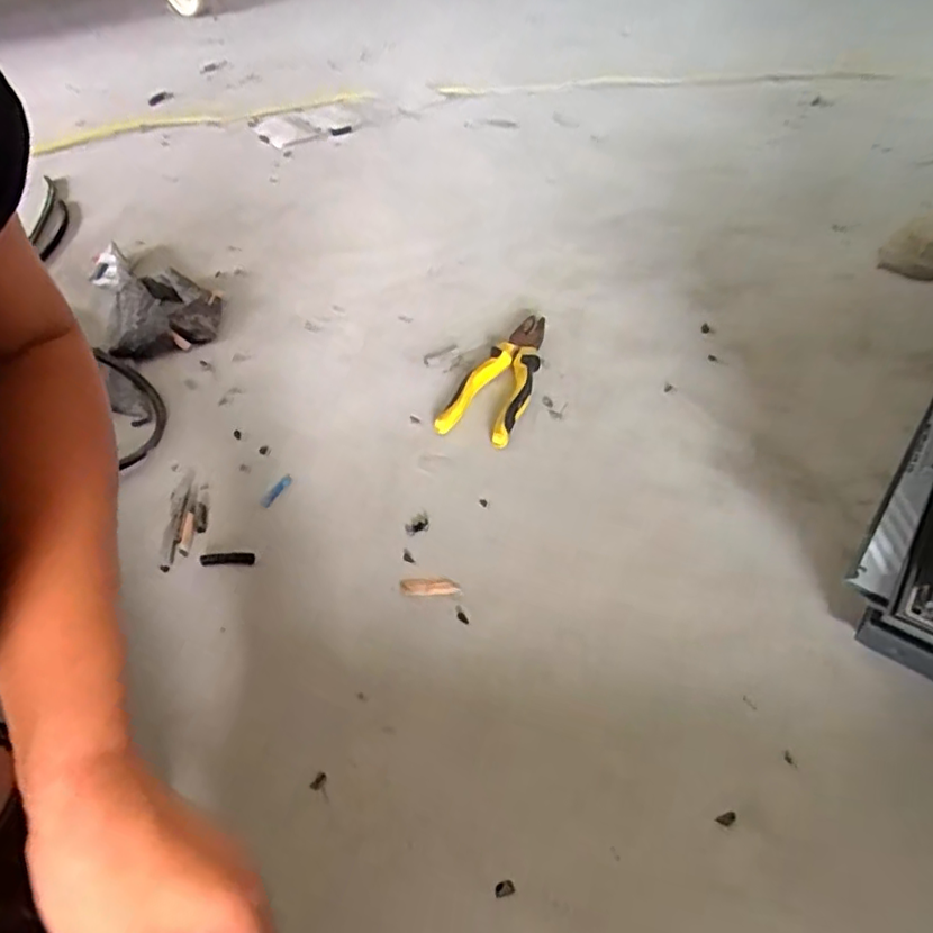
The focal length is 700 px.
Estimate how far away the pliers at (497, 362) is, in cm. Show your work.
Edge pixels: (532, 314), (445, 435)
Real size across the line of sight ~ 14.6 cm
Apparent size = sqrt((532 - 445)**2 + (435 - 314)**2) = 149 px
Depth = focal length * real size / apparent size = 700 * 14.6 / 149 = 68.6 cm
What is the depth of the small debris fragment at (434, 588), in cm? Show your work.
Edge pixels: (400, 587), (459, 587)
Real size across the line of sight ~ 4.4 cm
Apparent size = 459 - 400 = 59 px
Depth = focal length * real size / apparent size = 700 * 4.4 / 59 = 52.2 cm
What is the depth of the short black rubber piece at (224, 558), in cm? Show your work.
Edge pixels: (199, 559), (255, 559)
Real size across the line of sight ~ 4.4 cm
Apparent size = 255 - 199 = 56 px
Depth = focal length * real size / apparent size = 700 * 4.4 / 56 = 55.0 cm
